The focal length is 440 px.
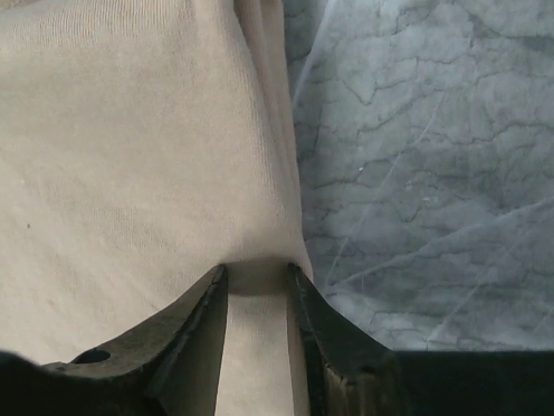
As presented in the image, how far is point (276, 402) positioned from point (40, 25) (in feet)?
0.502

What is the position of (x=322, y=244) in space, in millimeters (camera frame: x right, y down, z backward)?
(15, 12, -148)

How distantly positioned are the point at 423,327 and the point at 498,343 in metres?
0.023

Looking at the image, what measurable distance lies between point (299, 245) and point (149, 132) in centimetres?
5.9

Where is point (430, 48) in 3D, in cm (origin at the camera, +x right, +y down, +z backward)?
(3.9, -4.1, -11.4)

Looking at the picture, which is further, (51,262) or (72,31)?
(51,262)

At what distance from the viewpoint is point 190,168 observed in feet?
0.454

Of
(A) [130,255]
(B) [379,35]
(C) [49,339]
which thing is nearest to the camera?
(B) [379,35]

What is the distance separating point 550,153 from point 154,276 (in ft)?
0.431

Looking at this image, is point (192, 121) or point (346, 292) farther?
point (346, 292)

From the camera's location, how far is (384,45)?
0.118 metres

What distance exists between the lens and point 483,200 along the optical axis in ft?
0.410

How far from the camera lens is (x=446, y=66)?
11.5cm

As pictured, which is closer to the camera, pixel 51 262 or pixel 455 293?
pixel 455 293

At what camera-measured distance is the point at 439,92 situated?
118mm

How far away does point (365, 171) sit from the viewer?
13.3cm

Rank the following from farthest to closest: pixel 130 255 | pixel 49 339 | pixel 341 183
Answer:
pixel 49 339 → pixel 130 255 → pixel 341 183

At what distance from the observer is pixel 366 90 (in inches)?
4.87

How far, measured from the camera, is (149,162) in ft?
0.468

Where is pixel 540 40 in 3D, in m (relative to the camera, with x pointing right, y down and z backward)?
(0.063, -0.040, -0.106)

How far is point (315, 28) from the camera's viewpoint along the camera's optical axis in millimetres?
122
